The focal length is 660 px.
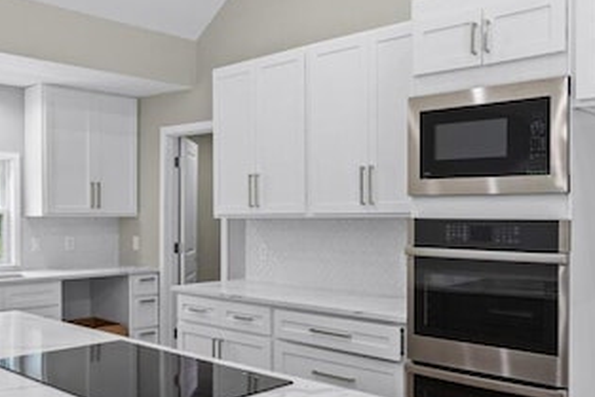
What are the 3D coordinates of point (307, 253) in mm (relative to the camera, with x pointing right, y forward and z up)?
(57, 4266, -358)

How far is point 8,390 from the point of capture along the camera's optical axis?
5.59ft

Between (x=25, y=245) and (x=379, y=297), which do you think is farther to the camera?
(x=25, y=245)

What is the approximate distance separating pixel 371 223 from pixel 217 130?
123 centimetres

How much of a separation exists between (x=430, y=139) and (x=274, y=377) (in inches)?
54.8

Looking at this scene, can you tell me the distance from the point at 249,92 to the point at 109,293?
2.38 m

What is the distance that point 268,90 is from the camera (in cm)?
398

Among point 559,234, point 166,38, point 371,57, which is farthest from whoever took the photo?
point 166,38

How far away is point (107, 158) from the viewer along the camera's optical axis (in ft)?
17.8

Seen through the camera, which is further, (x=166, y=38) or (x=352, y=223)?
(x=166, y=38)

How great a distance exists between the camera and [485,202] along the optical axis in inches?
106

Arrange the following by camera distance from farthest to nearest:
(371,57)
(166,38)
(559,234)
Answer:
(166,38) → (371,57) → (559,234)

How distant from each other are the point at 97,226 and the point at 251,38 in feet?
7.19

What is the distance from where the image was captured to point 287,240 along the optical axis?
4.38 metres

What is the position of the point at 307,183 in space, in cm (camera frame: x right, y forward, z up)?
(5, 378, 9)

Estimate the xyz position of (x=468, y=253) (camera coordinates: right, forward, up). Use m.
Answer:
(0.69, 2.68, -0.22)

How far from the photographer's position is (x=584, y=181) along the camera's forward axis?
8.48 ft

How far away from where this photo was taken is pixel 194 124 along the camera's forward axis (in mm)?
5223

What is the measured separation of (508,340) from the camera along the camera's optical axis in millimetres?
2578

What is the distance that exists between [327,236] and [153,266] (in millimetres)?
1963

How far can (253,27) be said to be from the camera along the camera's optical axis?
15.6ft

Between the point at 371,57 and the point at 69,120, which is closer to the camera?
the point at 371,57

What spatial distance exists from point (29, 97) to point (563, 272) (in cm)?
427
